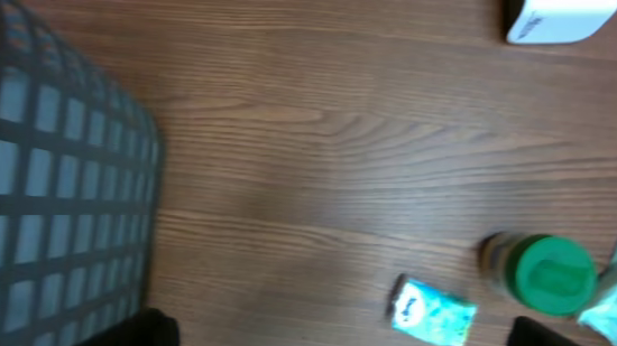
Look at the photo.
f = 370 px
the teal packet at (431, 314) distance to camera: 35.1 centimeters
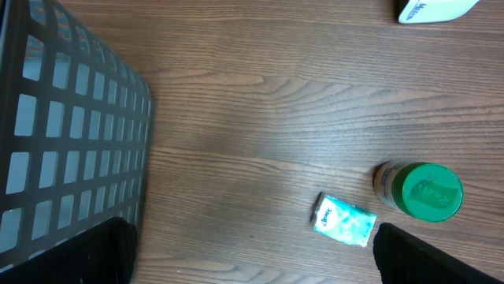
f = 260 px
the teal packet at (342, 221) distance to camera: 34.3 centimeters
